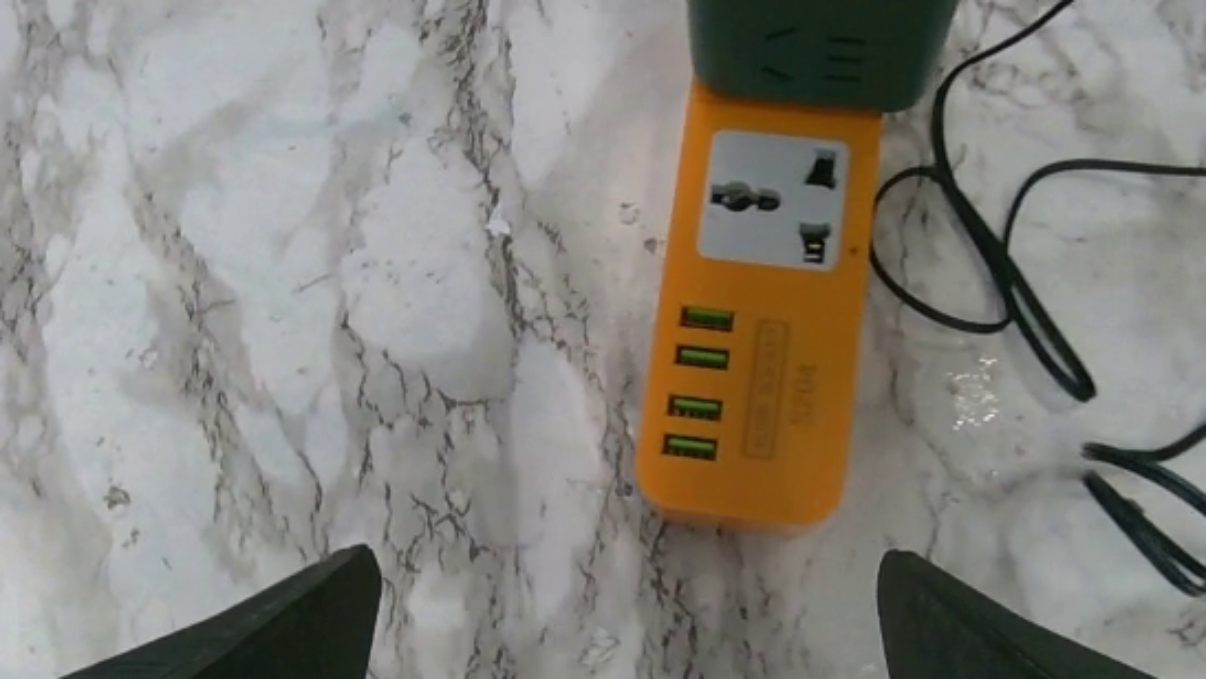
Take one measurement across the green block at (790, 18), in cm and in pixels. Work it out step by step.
True span ≈ 5.5 cm
Edges: (688, 18), (951, 18)
Span in pixels = 951 − 688 = 263 px
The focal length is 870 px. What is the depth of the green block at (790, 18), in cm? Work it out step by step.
Distance = focal length × true span / span in pixels = 870 × 5.5 / 263 = 18.2 cm
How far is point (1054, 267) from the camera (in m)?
0.235
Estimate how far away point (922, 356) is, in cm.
23.4
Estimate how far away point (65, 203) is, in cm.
26.1
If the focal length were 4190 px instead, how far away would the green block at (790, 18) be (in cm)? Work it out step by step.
Distance = focal length × true span / span in pixels = 4190 × 5.5 / 263 = 87.6 cm
